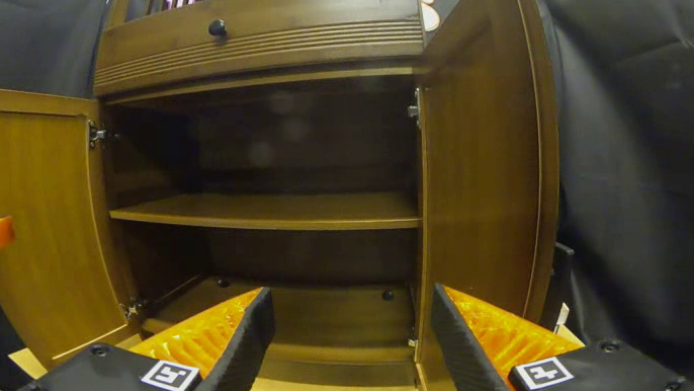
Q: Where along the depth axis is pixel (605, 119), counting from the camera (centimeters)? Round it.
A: Around 70cm.
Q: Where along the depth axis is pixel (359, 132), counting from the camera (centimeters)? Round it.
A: Around 80cm.
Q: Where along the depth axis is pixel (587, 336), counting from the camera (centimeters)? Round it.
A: Around 73cm.
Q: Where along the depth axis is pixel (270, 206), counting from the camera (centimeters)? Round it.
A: Around 57cm.
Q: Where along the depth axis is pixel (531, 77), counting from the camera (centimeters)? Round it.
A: Around 11cm.
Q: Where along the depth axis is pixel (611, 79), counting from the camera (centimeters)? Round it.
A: Around 64cm.
